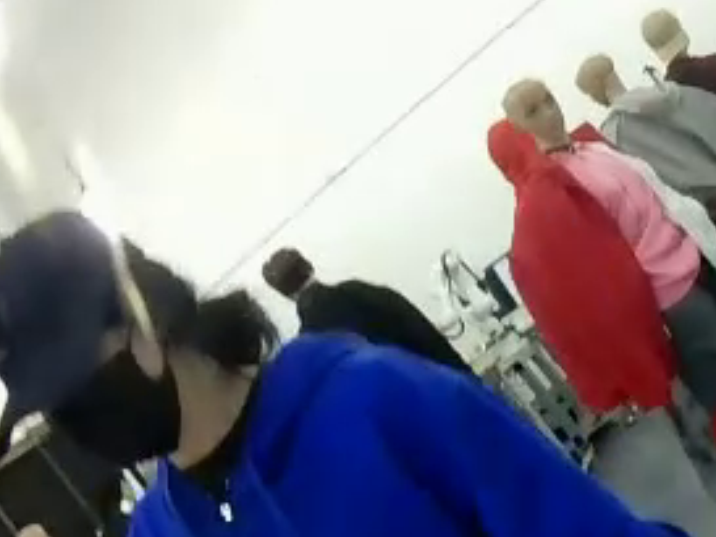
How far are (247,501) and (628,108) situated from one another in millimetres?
2682

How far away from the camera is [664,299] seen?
2.371m

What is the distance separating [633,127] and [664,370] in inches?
43.96

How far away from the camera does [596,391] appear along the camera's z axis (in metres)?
2.472

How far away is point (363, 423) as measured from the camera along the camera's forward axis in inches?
33.09

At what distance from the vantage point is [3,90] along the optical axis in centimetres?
621.4

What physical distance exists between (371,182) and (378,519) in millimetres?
4795

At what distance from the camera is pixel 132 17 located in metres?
5.711

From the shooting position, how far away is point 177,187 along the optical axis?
5.954m

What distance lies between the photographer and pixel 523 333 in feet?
16.781

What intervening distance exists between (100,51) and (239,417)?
5.444 meters

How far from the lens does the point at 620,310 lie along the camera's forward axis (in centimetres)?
239.0

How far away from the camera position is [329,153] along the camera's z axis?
5562 millimetres

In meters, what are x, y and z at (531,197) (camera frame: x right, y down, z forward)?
(0.462, -0.192, 2.498)

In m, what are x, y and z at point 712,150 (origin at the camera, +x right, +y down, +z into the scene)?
(1.239, -0.427, 3.140)

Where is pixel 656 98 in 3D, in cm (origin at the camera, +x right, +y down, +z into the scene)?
(103.3, -60.6, 314.2)

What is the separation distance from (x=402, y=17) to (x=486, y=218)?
1.250 m
